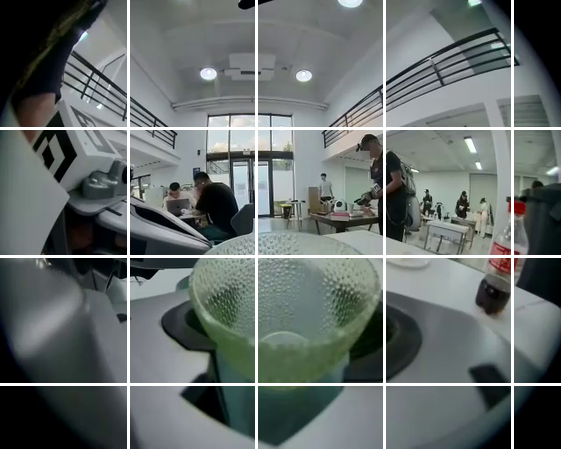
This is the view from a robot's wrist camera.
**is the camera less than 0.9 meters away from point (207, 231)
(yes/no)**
No.

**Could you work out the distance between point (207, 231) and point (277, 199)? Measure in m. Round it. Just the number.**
4.1

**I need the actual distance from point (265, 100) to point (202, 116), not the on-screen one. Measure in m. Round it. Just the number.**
2.6

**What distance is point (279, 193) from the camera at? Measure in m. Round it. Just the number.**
5.4

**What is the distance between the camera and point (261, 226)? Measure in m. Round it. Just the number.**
4.2

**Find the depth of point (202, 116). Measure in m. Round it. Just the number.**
3.9

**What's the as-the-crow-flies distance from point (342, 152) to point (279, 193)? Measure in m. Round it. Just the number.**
2.8

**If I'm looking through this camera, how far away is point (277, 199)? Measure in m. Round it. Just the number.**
5.4

